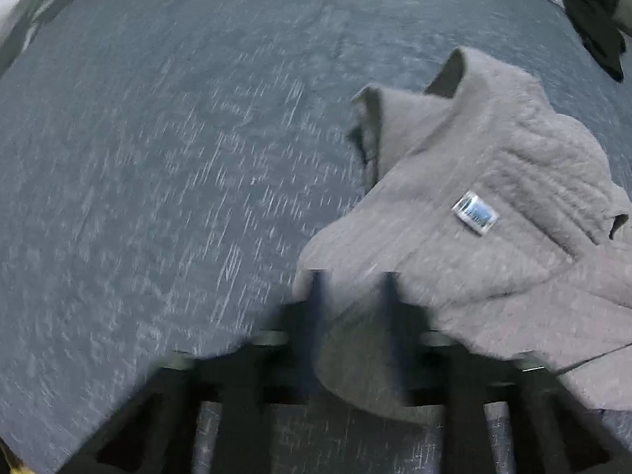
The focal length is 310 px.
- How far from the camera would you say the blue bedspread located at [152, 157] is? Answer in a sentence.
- It's roughly 0.200 metres from the lens.
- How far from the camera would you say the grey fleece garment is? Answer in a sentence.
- It's roughly 0.148 metres from the lens.
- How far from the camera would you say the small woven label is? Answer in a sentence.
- It's roughly 0.151 metres from the lens.
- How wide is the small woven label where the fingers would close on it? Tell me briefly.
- About 0.016 metres, judging by the image.
